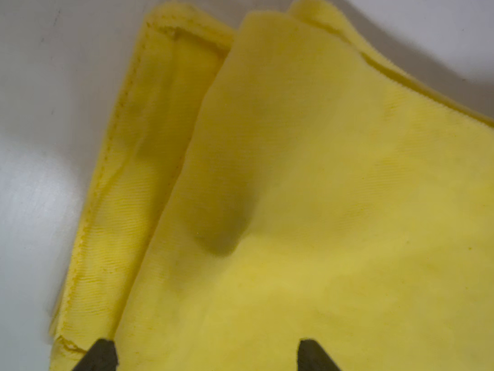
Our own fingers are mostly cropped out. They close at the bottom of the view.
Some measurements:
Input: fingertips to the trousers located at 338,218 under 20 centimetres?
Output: Yes.
